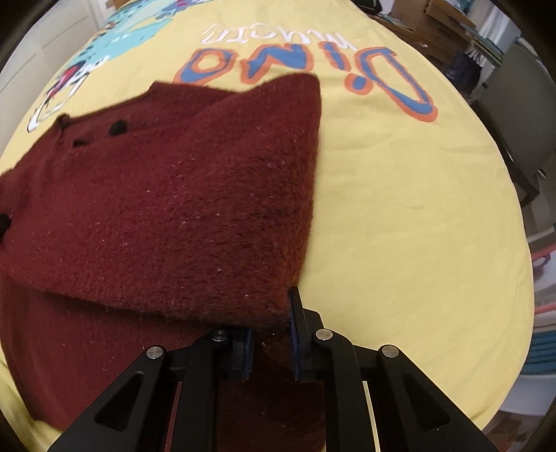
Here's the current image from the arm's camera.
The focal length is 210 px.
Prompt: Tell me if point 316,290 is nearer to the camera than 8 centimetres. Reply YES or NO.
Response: NO

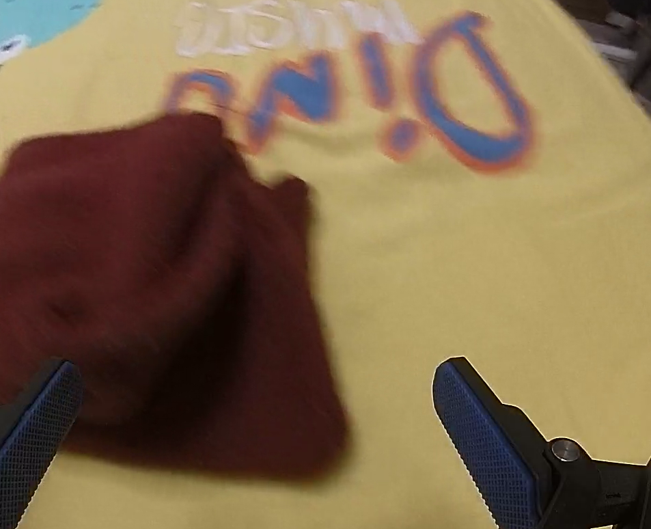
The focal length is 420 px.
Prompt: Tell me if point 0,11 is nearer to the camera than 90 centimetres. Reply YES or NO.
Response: YES

